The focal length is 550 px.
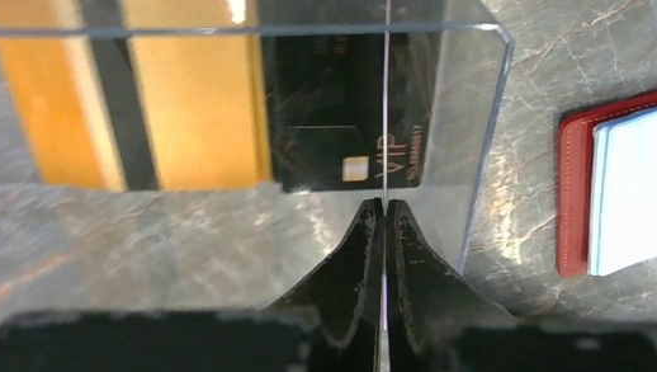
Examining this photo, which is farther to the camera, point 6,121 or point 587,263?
point 587,263

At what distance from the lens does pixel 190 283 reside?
0.26 metres

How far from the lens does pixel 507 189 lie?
238 mm

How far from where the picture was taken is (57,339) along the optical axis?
3.5cm

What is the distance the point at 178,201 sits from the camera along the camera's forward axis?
0.753ft

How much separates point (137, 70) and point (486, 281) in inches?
7.58

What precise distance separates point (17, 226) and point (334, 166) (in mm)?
128

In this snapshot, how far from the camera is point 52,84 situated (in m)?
0.18

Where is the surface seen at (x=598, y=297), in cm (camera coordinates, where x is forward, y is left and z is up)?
(29.6, -15.1, -6.3)

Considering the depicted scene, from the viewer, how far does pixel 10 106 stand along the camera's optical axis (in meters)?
0.20

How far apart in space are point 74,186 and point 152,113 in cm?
5.4

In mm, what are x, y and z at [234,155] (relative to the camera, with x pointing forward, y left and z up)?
(205, 34, 11)

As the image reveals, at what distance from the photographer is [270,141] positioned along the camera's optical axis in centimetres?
20.3

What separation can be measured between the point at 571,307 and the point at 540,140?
129mm

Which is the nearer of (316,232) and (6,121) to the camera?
(6,121)

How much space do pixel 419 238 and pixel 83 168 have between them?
0.14 m

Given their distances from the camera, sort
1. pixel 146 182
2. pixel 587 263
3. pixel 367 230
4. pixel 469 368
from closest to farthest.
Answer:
1. pixel 469 368
2. pixel 367 230
3. pixel 146 182
4. pixel 587 263

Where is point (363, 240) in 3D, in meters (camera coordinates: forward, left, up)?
(0.113, -0.007, -0.011)

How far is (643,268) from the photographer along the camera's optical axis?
28.3cm

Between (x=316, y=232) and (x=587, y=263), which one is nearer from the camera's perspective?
(x=316, y=232)

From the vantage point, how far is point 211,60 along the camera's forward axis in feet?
0.59

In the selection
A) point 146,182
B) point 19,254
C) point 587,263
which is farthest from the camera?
point 587,263

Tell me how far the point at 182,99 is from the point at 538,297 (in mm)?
212
